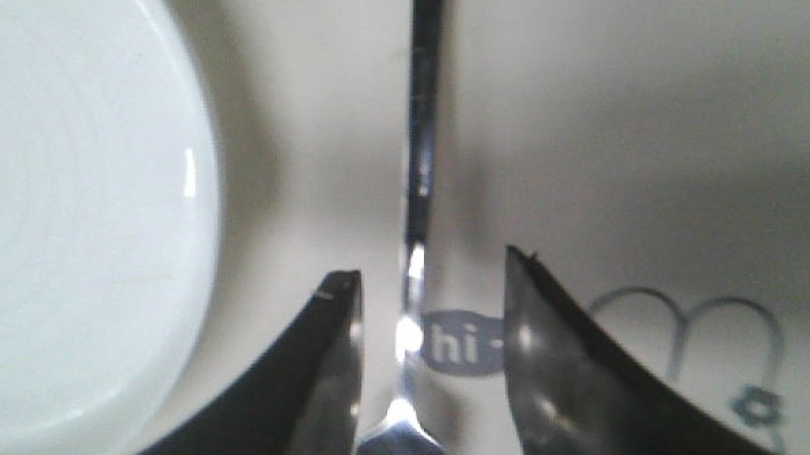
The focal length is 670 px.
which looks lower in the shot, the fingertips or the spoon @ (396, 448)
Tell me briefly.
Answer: The spoon @ (396, 448) is lower in the shot.
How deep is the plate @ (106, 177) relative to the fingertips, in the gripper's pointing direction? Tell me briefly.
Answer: 6.1 cm in the pointing direction.
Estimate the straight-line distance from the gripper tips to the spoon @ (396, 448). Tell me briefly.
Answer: Looks like 6.8 cm.
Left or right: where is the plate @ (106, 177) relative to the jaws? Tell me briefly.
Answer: Confirmed: left.
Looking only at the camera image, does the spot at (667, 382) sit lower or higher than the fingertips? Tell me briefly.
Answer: The spot at (667, 382) is lower in the camera image.
